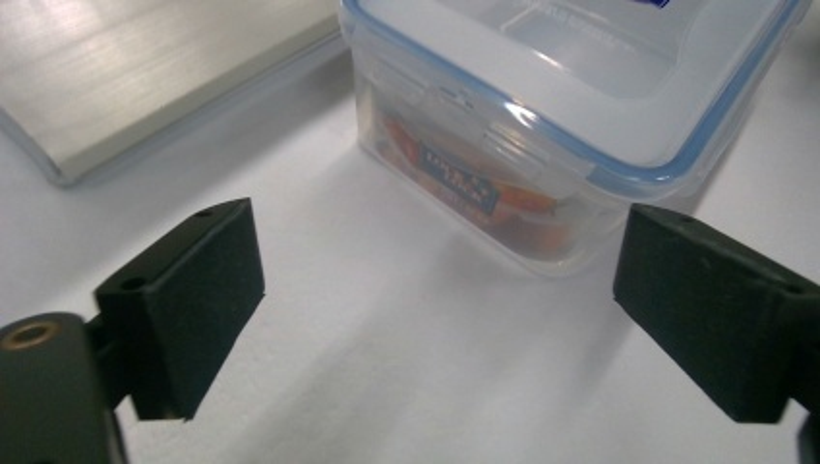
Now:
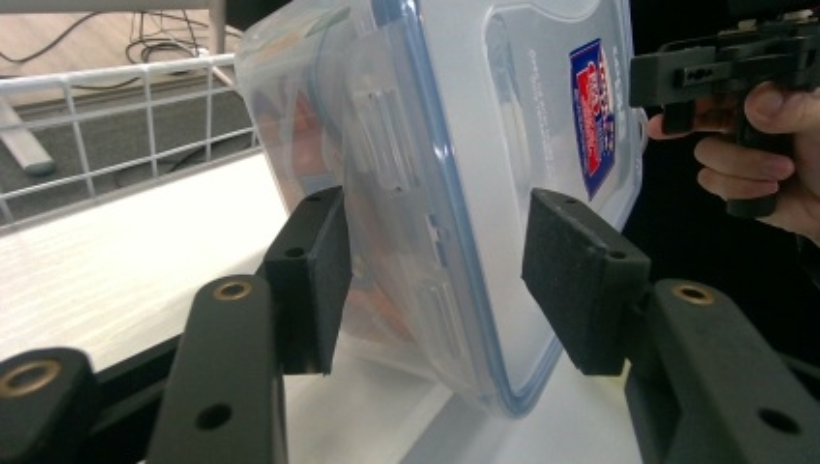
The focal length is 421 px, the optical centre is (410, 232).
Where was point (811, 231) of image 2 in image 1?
out of view
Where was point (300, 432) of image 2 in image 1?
out of view
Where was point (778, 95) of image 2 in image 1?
out of view
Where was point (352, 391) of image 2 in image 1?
out of view
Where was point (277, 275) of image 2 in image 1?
on the gripper
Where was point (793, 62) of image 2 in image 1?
out of view
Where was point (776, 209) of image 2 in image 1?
out of view
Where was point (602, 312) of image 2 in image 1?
on the gripper
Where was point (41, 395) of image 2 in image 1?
on the gripper
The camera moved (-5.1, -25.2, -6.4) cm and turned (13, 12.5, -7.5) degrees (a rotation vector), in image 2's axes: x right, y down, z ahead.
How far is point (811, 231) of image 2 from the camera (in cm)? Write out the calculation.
In image 1: out of view, so can't triangulate
Depth by eye ≈ 25.4 cm
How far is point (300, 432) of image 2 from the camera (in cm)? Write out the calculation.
In image 1: out of view, so can't triangulate
Depth by eye ≈ 30.5 cm
